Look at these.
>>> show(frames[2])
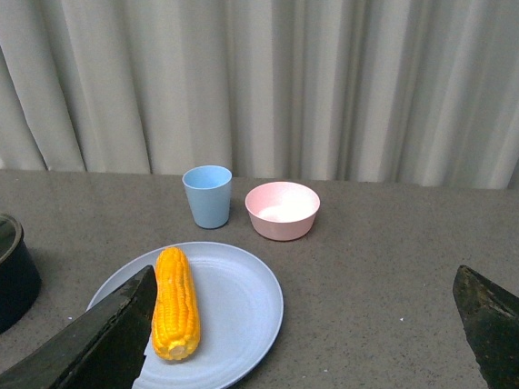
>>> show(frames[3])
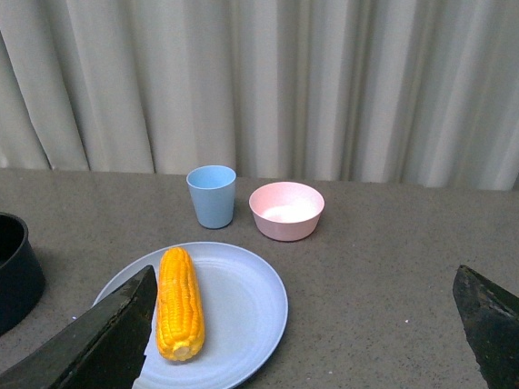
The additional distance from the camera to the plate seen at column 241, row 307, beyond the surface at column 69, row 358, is 37.5 cm.
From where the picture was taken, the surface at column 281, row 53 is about 62.8 cm away.
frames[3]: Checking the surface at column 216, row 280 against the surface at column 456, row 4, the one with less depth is the surface at column 216, row 280.
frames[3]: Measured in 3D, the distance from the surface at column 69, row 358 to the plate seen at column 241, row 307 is 39.0 cm.
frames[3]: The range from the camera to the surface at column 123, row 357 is 8.2 cm.
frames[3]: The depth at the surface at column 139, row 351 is 9.0 cm.
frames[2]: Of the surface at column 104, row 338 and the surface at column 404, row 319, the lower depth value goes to the surface at column 104, row 338.
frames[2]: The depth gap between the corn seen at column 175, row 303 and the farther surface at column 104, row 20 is 21.0 cm.
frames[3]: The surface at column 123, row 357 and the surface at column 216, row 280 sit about 40.9 cm from each other.
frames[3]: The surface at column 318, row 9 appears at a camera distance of 60.9 cm.
